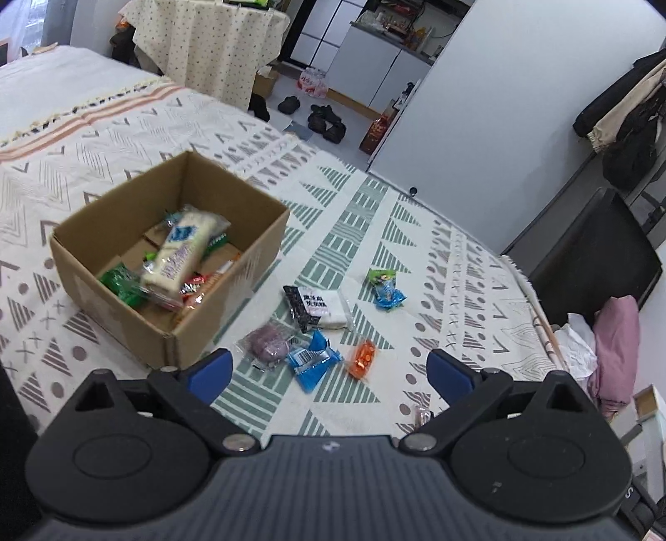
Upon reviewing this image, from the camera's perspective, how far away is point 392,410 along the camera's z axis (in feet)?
1.06

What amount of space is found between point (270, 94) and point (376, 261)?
6.652 feet

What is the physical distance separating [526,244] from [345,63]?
2075mm

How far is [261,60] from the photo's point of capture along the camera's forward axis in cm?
84.0

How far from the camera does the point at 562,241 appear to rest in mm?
612

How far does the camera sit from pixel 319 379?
1.030 feet

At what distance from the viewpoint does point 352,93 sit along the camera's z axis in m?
2.39

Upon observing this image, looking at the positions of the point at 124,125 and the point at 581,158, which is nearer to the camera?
the point at 124,125

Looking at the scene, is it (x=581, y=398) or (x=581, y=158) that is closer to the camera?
(x=581, y=398)

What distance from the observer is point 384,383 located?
34.5 cm

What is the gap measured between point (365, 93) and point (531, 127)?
163.7 cm

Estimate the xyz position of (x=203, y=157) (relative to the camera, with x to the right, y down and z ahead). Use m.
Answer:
(-0.147, -0.138, 0.318)

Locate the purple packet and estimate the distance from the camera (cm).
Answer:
(269, 343), 29.9 cm

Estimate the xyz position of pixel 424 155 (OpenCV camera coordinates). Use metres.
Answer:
(0.488, -0.629, 1.468)

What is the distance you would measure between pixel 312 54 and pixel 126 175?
3.15 meters

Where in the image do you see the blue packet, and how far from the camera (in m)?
(313, 359), 0.300 m

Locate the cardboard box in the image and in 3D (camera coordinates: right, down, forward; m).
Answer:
[250, 260], at (-0.071, -0.014, 0.270)

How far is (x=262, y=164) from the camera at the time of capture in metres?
0.55

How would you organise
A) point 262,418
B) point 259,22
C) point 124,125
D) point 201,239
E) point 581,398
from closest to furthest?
point 581,398, point 262,418, point 201,239, point 124,125, point 259,22

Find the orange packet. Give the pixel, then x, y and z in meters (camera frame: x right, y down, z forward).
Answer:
[363,358], at (0.037, 0.090, 0.334)

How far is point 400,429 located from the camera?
309 millimetres

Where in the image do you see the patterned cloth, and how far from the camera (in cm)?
(437, 258), 56.5 cm
